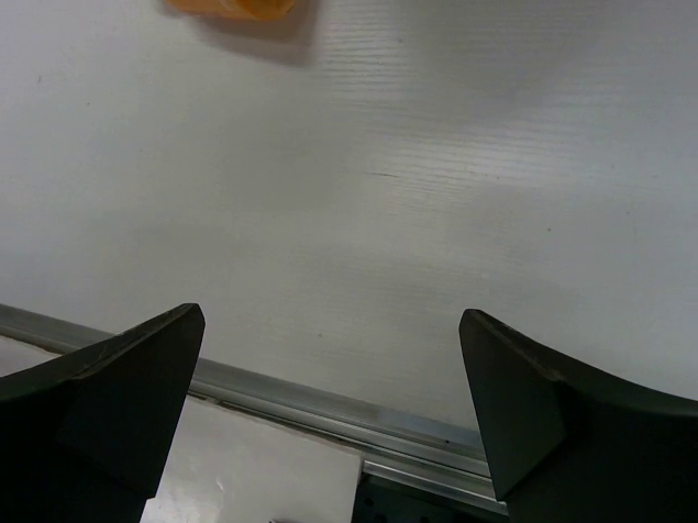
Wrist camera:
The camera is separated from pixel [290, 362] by 0.31 metres.
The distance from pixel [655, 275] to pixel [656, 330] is 0.03 metres.
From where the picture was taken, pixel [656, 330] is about 0.24 metres away.
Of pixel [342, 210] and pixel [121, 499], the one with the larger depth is pixel [342, 210].
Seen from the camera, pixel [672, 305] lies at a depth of 0.23 metres.
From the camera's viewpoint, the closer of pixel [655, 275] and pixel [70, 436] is pixel [70, 436].
